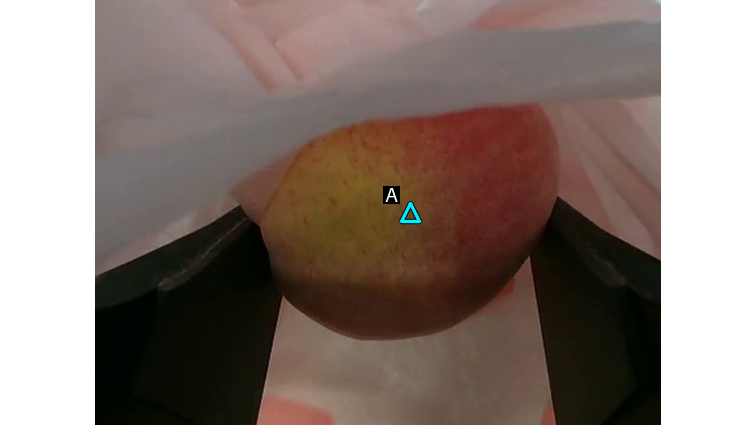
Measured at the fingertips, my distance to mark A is 2.3 inches.
